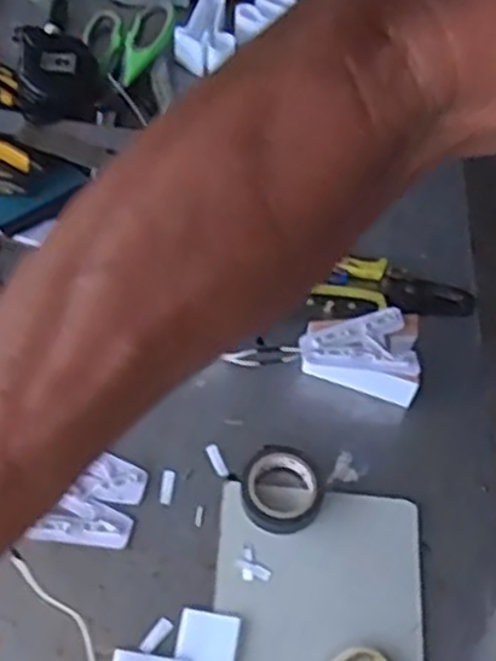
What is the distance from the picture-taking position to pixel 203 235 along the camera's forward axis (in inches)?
9.02

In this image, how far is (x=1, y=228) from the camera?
74.0 centimetres

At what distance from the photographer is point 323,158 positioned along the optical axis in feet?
0.770

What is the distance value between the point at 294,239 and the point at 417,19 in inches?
2.70

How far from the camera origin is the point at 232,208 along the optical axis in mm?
231

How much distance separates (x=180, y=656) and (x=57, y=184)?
16.17 inches

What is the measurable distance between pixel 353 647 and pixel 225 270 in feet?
1.406

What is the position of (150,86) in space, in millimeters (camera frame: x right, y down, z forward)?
(-99, -250, 850)

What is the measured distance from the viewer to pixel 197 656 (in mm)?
575

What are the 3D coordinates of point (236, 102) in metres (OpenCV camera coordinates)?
(-0.003, -0.064, 0.234)

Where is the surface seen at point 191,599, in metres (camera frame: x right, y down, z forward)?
(-0.040, 0.187, 0.608)

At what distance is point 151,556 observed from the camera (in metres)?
0.620

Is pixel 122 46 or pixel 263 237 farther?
pixel 122 46

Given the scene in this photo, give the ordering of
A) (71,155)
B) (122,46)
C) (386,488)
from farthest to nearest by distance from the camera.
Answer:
(122,46)
(71,155)
(386,488)

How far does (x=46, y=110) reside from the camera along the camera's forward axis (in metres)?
0.798

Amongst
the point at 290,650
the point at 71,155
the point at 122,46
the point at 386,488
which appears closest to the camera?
the point at 290,650

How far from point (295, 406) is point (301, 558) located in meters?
0.120

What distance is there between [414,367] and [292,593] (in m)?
0.185

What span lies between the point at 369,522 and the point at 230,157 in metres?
0.452

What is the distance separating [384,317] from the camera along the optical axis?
67.0 cm

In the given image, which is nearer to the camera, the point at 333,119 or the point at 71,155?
the point at 333,119

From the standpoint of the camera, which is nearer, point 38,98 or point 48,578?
point 48,578

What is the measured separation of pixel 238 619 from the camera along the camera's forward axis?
591 millimetres
